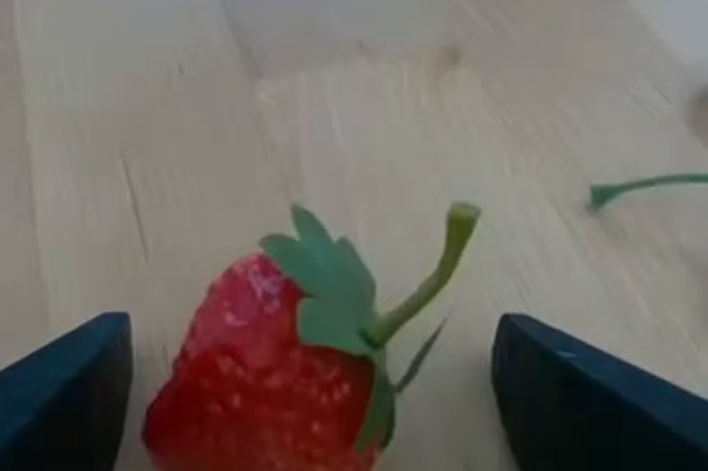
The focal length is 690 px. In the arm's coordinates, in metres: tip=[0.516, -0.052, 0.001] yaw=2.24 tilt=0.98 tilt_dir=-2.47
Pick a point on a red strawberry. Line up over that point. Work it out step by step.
Red strawberry: pixel (280, 382)
Where the gripper would land: (317, 344)
Offset right in the picture ~ -0.006 m
Offset up in the picture ~ -0.013 m
Picture right, in the arm's axes = (cos(yaw), sin(yaw)) = (cos(2.24), sin(2.24)) = (-0.620, 0.784)
Picture up, in the arm's axes = (-sin(yaw), cos(yaw)) = (-0.784, -0.620)
Move = offset right * picture right + offset up * picture up = -0.006 * (-0.620, 0.784) + (-0.013) * (-0.784, -0.620) = (0.014, 0.003) m
New position = tip + move = (0.516, -0.052) + (0.014, 0.003) = (0.530, -0.049) m
Distance to move = sqrt(0.014**2 + 0.003**2) = 0.014 m
Lined up before moving (within 0.02 m)? 0.014 < 0.02, so yes
